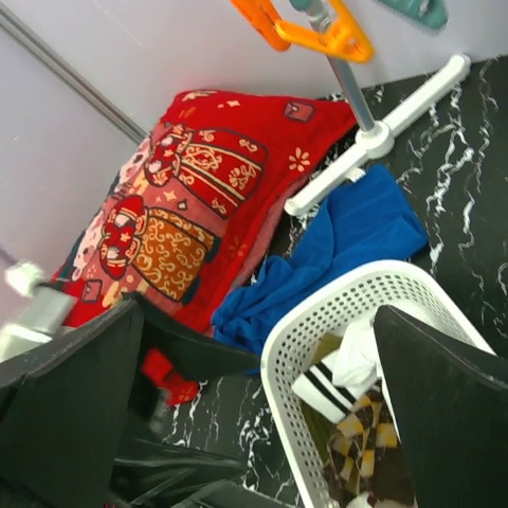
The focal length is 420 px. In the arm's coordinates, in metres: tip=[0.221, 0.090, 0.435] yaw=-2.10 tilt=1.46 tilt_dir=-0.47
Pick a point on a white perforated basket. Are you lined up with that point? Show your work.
White perforated basket: at (397, 283)
Where the gripper would land if lowered straight down: (453, 450)
Error right in the image ≈ -0.013 m
Error up in the image ≈ 0.186 m
Image right, in the arm's axes = (cos(yaw), sin(yaw)) = (cos(-2.10), sin(-2.10)) = (-0.505, -0.863)
Image up, in the arm's axes = (-sin(yaw), cos(yaw)) = (0.863, -0.505)
Move = error right × image right + error up × image up = -0.013 × (-0.505, -0.863) + 0.186 × (0.863, -0.505) = (0.167, -0.083) m
Goal = tip + move = (0.221, 0.090) + (0.167, -0.083) = (0.388, 0.007) m
Length of the move = √(0.167² + (-0.083)²) = 0.186 m
Lined up (within 0.02 m)? 0.186 ≥ 0.02, so no
